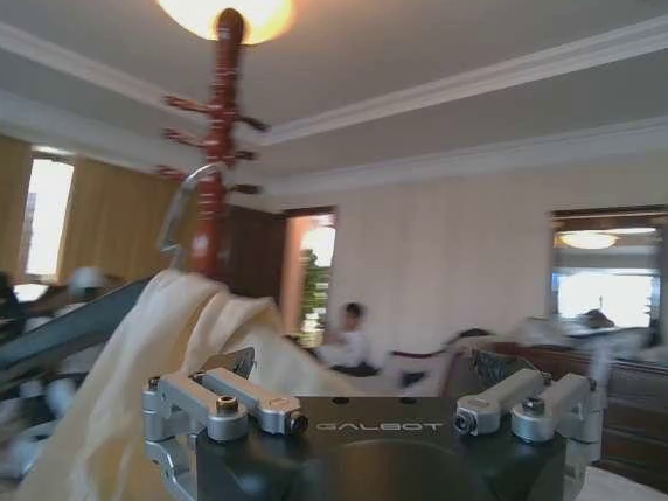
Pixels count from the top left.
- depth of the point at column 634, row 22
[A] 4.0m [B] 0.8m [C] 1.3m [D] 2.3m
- D
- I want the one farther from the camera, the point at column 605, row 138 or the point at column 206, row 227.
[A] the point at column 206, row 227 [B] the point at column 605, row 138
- B
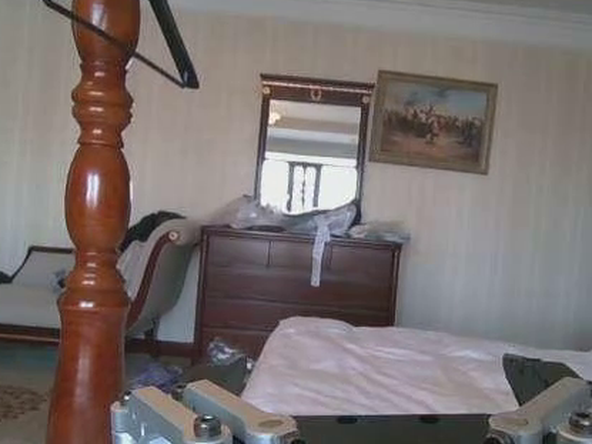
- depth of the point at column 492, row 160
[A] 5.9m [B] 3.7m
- B
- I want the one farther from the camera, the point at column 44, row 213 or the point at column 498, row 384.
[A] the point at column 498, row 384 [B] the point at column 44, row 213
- B
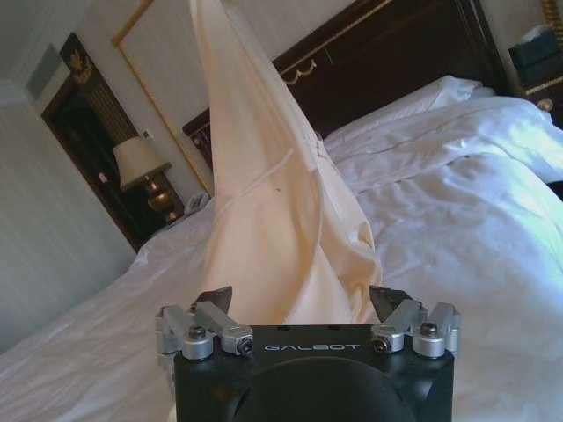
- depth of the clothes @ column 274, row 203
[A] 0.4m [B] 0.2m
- A
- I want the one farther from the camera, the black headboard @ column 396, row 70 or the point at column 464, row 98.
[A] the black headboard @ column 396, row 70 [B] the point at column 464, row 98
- A
